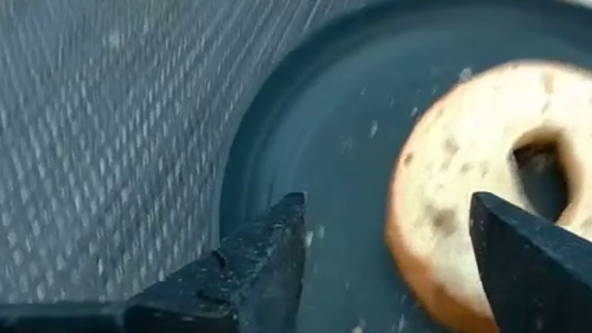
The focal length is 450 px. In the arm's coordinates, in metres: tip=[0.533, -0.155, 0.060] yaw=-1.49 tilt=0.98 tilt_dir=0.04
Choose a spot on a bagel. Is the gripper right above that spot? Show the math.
Bagel: pixel (534, 102)
Spot straight below the gripper: (369, 280)
Error right in the picture ≈ 0.059 m
Error up in the picture ≈ 0.057 m
Picture right, in the arm's axes = (cos(yaw), sin(yaw)) = (cos(-1.49), sin(-1.49)) = (0.081, -0.997)
Picture up, in the arm's axes = (-sin(yaw), cos(yaw)) = (0.997, 0.081)
Move = error right · picture right + error up · picture up = 0.059 · (0.081, -0.997) + 0.057 · (0.997, 0.081) = (0.062, -0.054) m
New position = tip + move = (0.533, -0.155) + (0.062, -0.054) = (0.595, -0.209) m
Distance to move = √(0.062² + (-0.054)²) = 0.082 m
Lined up (within 0.02 m)? 0.082 ≥ 0.02, so no
